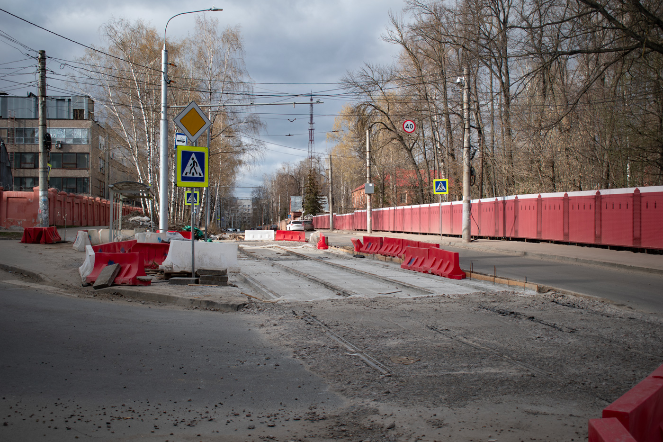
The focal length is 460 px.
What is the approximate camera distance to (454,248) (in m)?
22.0

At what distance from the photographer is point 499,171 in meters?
31.7

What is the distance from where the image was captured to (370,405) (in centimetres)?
374

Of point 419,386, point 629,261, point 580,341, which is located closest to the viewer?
point 419,386

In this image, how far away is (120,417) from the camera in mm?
3393

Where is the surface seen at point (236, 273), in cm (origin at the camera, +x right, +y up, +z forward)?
(-229, -127, 1113)

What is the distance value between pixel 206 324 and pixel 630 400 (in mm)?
5188

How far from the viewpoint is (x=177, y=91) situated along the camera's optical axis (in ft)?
112

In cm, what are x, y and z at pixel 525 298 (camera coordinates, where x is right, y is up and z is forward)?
(362, -145, 858)

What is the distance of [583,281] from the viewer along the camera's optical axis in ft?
35.6

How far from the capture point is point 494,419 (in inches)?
135

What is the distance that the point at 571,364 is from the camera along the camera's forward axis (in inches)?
187

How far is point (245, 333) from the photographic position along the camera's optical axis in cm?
599

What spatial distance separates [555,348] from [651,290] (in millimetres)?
6027

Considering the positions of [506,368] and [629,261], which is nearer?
[506,368]

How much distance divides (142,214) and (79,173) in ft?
66.6

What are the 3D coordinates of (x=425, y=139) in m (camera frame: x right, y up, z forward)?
(9.03, 7.82, 44.25)

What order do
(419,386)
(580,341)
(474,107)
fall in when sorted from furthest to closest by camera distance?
(474,107), (580,341), (419,386)

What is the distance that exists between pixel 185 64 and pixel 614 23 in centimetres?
3089

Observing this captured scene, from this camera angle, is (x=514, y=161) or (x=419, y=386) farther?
(x=514, y=161)

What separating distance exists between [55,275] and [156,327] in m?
6.07

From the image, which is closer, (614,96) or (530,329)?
(530,329)

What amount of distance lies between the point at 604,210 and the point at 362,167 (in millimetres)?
40556
